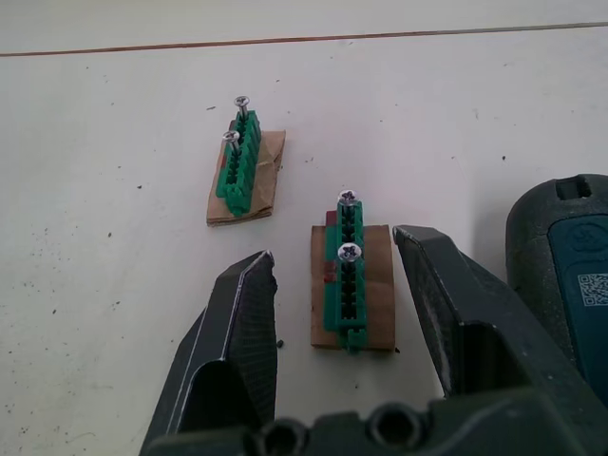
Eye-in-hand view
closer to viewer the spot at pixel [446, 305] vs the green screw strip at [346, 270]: The spot at pixel [446, 305]
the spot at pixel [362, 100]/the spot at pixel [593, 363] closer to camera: The spot at pixel [593, 363]
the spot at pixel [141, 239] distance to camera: 127 mm
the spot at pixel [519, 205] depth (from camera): 104 mm
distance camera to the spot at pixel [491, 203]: 127 mm
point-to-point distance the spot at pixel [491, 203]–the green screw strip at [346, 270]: 61 mm
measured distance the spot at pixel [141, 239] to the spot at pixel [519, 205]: 119 mm
